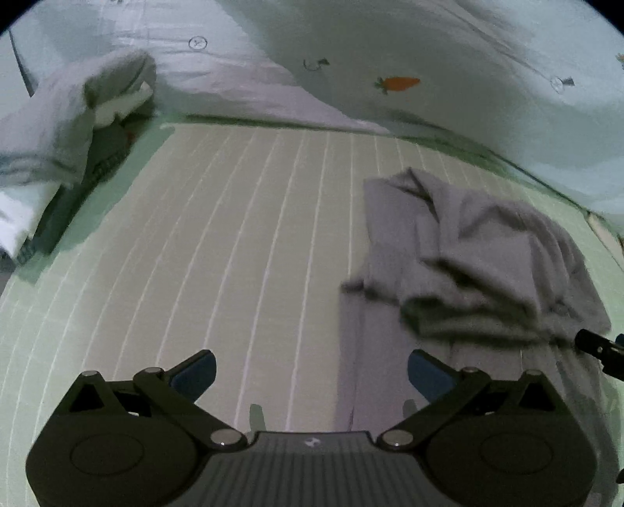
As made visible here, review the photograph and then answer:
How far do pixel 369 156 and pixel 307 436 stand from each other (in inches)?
15.99

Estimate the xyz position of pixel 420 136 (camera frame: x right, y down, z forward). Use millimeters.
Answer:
(181, -242, 427)

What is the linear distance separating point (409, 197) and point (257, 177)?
0.187m

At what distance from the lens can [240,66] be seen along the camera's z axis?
36.2cm

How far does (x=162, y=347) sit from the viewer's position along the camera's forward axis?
0.717ft

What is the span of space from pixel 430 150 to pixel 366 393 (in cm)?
39.8

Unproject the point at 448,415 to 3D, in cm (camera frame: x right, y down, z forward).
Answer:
(3.6, 3.6, 6.6)

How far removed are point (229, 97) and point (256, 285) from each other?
325 millimetres

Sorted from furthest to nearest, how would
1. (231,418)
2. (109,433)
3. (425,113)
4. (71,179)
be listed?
(425,113) > (71,179) > (231,418) > (109,433)

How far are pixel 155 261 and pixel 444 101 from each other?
0.451m

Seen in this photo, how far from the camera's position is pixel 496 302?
0.205 meters

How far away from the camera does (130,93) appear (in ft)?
0.998

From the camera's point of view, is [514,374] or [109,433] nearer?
[109,433]

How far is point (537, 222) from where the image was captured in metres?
0.257

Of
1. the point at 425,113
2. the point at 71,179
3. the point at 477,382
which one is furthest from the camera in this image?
the point at 425,113

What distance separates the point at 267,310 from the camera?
245 mm

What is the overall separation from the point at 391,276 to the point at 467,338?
92 millimetres

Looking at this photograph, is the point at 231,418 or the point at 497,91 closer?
the point at 231,418

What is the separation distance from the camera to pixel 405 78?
34.3 cm

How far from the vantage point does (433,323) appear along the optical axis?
23.5cm

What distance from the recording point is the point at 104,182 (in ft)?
1.101

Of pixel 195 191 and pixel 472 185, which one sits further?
pixel 472 185

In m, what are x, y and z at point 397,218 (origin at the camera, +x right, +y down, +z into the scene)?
(0.093, -0.068, 0.307)
